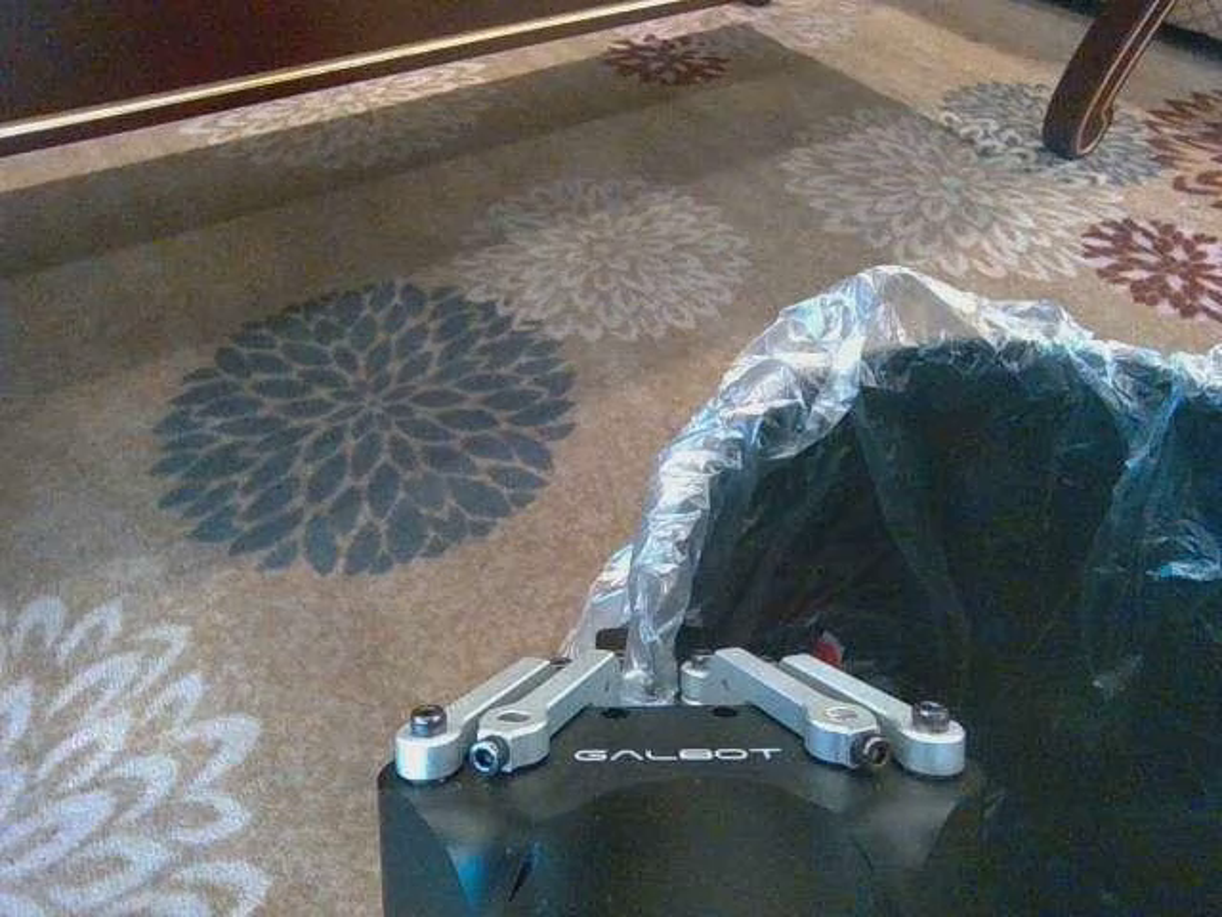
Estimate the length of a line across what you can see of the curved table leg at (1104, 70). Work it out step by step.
Actual size ≈ 7.6 cm
Endpoints: (1075, 55), (1124, 81)
Apparent size = √((1124 - 1075)² + (81 - 55)²) = 55 px
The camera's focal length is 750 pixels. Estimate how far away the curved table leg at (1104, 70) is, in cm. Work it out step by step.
Depth = focal length · actual size / apparent size = 750 · 7.6 / 55 = 103.6 cm
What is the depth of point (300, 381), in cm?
72.3
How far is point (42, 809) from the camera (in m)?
0.465
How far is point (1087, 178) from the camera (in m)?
1.038
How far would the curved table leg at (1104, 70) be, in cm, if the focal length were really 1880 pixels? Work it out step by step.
Depth = focal length · actual size / apparent size = 1880 · 7.6 / 55 = 259.8 cm
